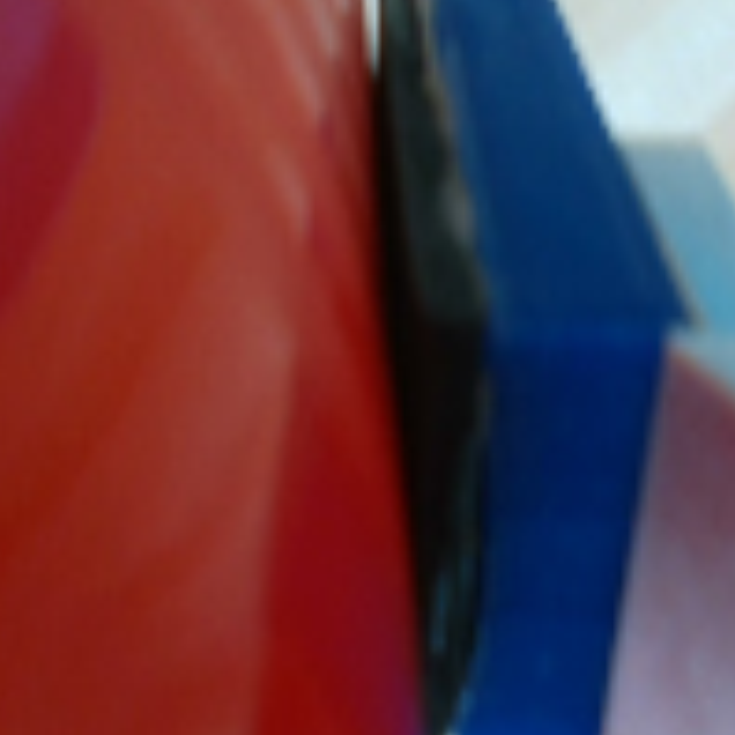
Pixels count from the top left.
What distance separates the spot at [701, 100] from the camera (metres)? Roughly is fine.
0.26 m
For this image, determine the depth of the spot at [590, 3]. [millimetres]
234 mm
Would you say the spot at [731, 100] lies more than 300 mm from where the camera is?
no
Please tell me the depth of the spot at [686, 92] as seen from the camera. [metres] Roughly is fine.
0.25 m
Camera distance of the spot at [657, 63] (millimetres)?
247 mm
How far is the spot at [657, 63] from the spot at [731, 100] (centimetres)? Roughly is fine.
3 cm
